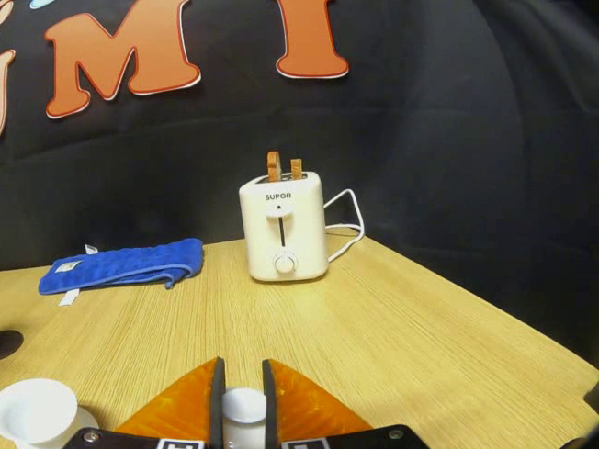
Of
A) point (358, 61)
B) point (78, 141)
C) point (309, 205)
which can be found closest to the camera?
point (309, 205)

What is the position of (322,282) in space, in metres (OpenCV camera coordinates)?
(0.037, 0.098, 0.436)

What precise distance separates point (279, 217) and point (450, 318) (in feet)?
0.895

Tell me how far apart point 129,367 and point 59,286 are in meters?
0.346

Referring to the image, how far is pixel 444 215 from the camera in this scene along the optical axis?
2.044 ft

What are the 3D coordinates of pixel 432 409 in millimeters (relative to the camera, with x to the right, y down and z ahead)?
(113, 156, 168)

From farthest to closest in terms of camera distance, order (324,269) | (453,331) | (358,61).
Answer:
1. (358,61)
2. (324,269)
3. (453,331)

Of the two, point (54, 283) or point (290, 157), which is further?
point (290, 157)

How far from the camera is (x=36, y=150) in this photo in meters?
0.468

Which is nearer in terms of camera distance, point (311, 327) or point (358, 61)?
point (311, 327)

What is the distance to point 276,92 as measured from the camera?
1.909ft

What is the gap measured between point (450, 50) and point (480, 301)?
1.953ft

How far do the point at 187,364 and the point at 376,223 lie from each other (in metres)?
0.595

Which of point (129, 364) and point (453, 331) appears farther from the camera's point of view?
point (453, 331)

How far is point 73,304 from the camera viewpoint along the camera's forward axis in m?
0.370

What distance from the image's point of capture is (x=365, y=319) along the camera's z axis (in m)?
0.317

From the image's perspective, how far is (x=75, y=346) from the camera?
10.02 inches

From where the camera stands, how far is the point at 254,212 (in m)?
0.424

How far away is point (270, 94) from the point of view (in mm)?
580

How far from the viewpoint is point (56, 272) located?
45.6cm

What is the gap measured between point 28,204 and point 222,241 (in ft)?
1.734

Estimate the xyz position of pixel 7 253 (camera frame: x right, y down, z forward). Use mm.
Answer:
(-795, 88, 509)

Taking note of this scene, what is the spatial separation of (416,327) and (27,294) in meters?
0.685
